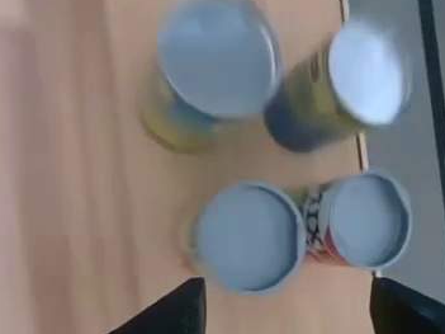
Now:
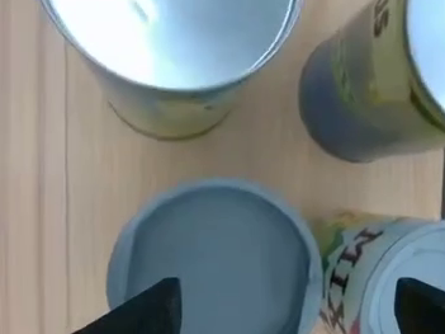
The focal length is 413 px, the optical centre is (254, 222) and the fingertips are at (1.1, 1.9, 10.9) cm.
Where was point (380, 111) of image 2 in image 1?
[319, 119]
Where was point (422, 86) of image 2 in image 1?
[342, 103]
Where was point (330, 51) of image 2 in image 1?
[284, 91]
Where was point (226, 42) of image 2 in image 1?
[233, 92]
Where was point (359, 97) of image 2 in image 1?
[307, 113]
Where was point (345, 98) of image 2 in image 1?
[298, 115]
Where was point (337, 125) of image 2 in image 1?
[294, 131]
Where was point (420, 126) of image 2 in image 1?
[341, 124]
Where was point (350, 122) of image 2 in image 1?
[302, 129]
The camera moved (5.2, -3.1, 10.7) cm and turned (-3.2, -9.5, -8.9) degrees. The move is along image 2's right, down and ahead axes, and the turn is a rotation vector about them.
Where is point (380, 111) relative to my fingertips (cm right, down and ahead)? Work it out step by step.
Match in image 1: (319, 119)
Lens distortion: small
With the camera's turn undone = (319, 119) rotated by (3.2, 9.5, 8.9) degrees = (411, 107)
Parallax in x = 411 - 380 = 31 px
Pixels from centre = 411 - 254 = 157 px
Depth = (focal length × move right - pixels from centre × move ahead) / parallax = (413 × 5.2 - 157 × 10.7) / 31 = (2147.6 - 1679.9) / 31 = 467.7 / 31 = 15.1 cm
Right of the camera = (x - centre x) × depth / focal length = (380 - 254) × 15.1 / 413 = 4.6 cm
Down from the camera = (y - centre y) × depth / focal length = (111 - 222) × 15.1 / 413 = -4.1 cm
From the fingertips = (right, down, depth) - fingertips = (4.6, -4.1, 15.1) - (1.1, 1.9, 10.9) = (3.5, -6.0, 4.2) cm
Between the fingers? no
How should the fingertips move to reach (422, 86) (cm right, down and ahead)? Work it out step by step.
Match in image 1: (342, 103)
Lens distortion: small, but the shift is too small to rely on once the turn is undone
Depth by eye ≈ 11.9 cm
Right of the camera = (x - centre x) × depth / focal length = (422 - 254) × 11.9 / 413 = 4.8 cm
Down from the camera = (y - centre y) × depth / focal length = (86 - 222) × 11.9 / 413 = -3.9 cm
From the fingertips = (right, down, depth) - fingertips = (4.8, -3.9, 11.9) - (1.1, 1.9, 10.9) = (3.7, -5.8, 1.0) cm
Between the fingers? no
